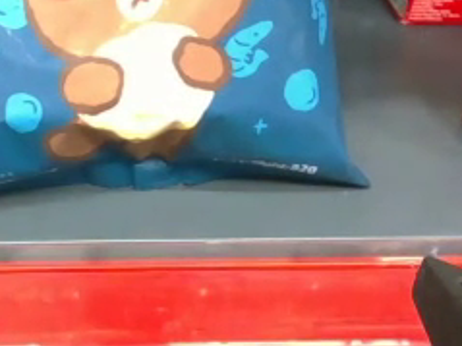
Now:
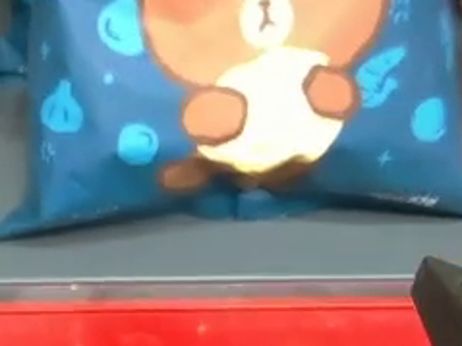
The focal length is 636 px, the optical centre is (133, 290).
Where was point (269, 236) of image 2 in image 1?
[163, 203]
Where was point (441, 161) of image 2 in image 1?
[317, 130]
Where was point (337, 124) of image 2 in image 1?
[209, 93]
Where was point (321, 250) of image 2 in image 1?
[211, 216]
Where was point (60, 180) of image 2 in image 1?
out of view
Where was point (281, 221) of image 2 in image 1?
[177, 189]
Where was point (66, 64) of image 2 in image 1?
out of view
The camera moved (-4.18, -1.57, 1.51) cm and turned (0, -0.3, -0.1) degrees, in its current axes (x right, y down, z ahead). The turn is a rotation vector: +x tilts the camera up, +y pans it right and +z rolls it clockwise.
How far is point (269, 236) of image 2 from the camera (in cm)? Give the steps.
Same point in image 1: (163, 203)
Lens distortion: small
Corrected for the turn = (163, 203) rotated by (0, 0.3, 0.1) degrees = (166, 203)
Disparity in x = 166 − 269 = -103 px
Pixels from centre = 166 − 133 = 33 px
Depth = (focal length × move right − pixels from centre × move ahead) / disparity = (636 × (-4.18) − 33 × 1.51) / (-103) = (-2658.48 − 49.83) / (-103) = -2708.31 / (-103) = 26.3 cm
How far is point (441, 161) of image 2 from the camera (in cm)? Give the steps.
Same point in image 1: (317, 130)
Lens distortion: small
Corrected for the turn = (317, 130) rotated by (0, 0.3, 0.1) degrees = (321, 130)
Disparity in x = 321 − 441 = -120 px
Pixels from centre = 321 − 133 = 188 px
Depth = (focal length × move right − pixels from centre × move ahead) / disparity = (636 × (-4.18) − 188 × 1.51) / (-120) = (-2658.48 − 283.88) / (-120) = -2942.36 / (-120) = 24.5 cm
